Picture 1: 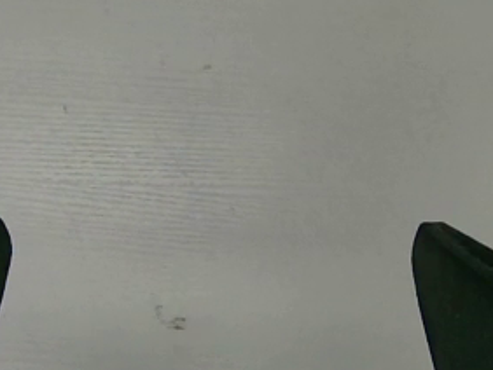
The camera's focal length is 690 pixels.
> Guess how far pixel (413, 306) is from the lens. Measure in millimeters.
The camera is 352 mm from pixel (413, 306).
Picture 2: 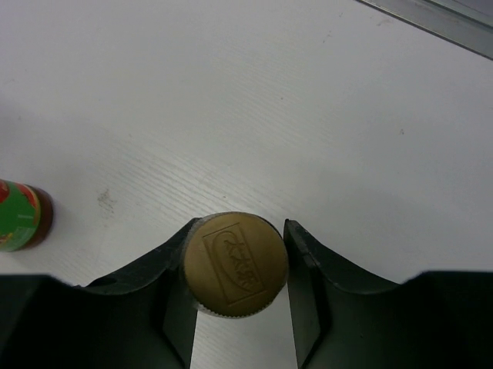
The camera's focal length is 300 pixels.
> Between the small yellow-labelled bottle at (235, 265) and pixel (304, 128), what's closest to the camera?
The small yellow-labelled bottle at (235, 265), by the look of it.
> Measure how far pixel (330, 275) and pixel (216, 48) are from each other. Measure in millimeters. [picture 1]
I get 130 mm.
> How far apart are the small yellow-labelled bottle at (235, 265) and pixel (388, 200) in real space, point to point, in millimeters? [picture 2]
185 mm
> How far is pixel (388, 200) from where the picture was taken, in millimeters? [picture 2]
It's about 228 mm away.
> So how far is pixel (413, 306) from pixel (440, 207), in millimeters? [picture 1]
Somewhere around 54 mm.
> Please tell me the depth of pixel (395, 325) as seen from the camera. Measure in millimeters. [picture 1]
I'd estimate 350 mm.
